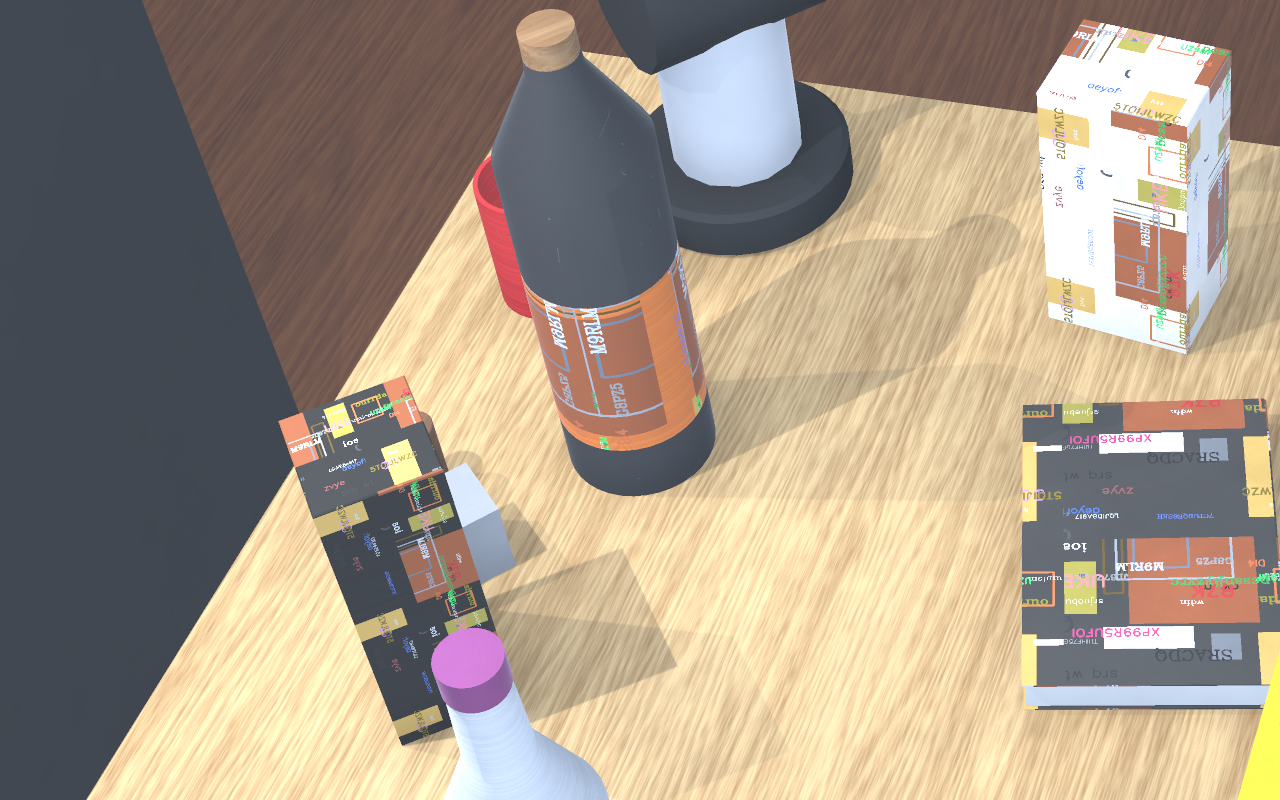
> Estimate the distance between the camera and the box at (1135, 183).
1.36 metres
> Depth estimate for the spot at (199, 212), please.
2.01 metres
> Need depth of the bottle at (601, 267) from the camera.
1.30 metres
> How far does the spot at (107, 511) lie from the point of view of this shot?
1.96 metres
> Is the spot at (149, 309) nearer than 0.91 metres to the camera or not?
no
> quick q: the spot at (306, 462) farther from cam than the spot at (1149, 353)?
no
